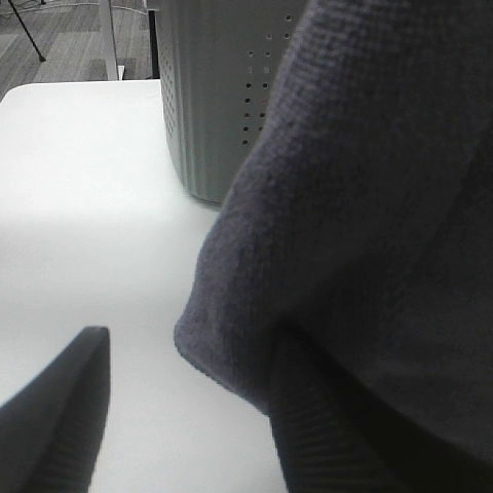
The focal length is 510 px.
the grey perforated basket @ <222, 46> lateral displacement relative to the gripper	Right by 24mm.
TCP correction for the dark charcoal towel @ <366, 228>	Right by 37mm and up by 34mm.
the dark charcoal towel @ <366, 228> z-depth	107mm.
